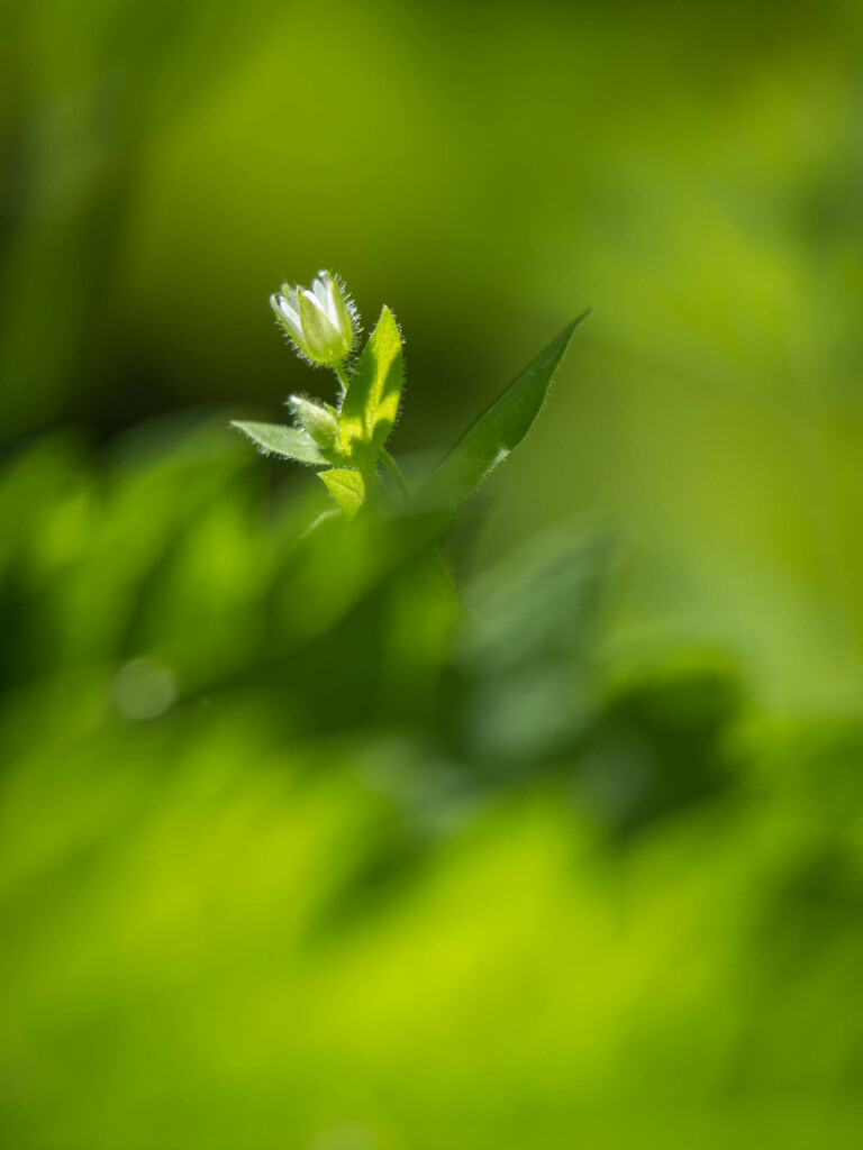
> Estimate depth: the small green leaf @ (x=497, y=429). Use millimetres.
Approx. 124 millimetres
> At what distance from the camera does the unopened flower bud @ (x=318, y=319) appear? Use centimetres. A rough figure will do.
Approx. 13 centimetres
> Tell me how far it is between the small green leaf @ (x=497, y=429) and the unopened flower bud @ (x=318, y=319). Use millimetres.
Approx. 17 millimetres
